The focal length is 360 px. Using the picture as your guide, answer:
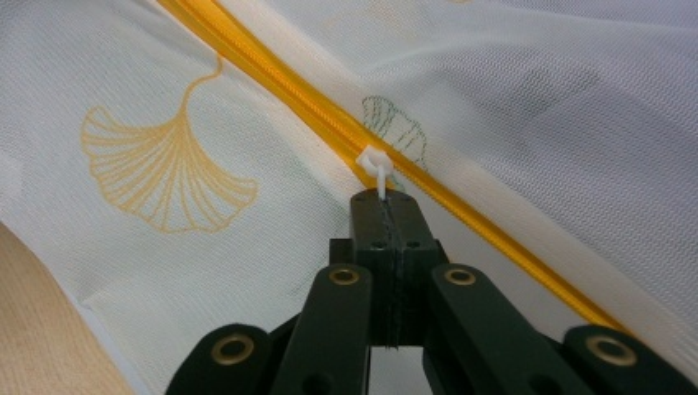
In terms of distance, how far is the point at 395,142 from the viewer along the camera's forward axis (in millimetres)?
121

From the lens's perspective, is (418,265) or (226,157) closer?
(418,265)

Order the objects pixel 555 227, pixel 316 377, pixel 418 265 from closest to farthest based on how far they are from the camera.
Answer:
pixel 316 377, pixel 418 265, pixel 555 227

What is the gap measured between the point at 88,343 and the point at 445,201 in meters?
0.135

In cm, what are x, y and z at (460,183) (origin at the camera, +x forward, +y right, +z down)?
(11.6, 3.6, -0.4)

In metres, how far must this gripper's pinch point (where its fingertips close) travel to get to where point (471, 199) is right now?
0.031

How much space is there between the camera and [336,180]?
11.3 cm

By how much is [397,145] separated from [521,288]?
0.060m

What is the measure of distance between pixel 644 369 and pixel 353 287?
4.5 cm

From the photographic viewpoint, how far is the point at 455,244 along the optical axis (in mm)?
115

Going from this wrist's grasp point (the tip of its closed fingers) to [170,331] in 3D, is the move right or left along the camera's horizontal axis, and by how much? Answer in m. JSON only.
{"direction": "left", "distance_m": 0.067}

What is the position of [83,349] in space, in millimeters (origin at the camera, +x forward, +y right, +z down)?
(126, -94, 54)

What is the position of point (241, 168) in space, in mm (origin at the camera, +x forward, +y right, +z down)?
(117, -35, -9)

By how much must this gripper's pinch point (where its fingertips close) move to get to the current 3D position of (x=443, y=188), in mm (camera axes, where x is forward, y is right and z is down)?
(4, 22, -9)

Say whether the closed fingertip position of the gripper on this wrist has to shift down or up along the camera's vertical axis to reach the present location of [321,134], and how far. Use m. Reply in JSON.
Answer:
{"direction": "up", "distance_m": 0.028}

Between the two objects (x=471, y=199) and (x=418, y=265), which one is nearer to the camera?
(x=418, y=265)

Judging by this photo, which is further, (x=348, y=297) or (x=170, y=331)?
(x=170, y=331)

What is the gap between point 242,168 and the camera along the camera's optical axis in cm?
11.7

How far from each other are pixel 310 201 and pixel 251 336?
5.7 cm

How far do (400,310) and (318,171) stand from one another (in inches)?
2.09

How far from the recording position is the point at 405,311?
7.7cm

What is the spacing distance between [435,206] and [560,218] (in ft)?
0.118

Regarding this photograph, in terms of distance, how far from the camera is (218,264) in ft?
0.368

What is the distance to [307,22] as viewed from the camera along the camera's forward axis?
171 mm

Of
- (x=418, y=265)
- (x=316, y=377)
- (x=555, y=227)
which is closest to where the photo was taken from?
(x=316, y=377)

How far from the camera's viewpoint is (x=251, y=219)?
4.39 inches

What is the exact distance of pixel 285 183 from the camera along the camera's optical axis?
0.114 metres
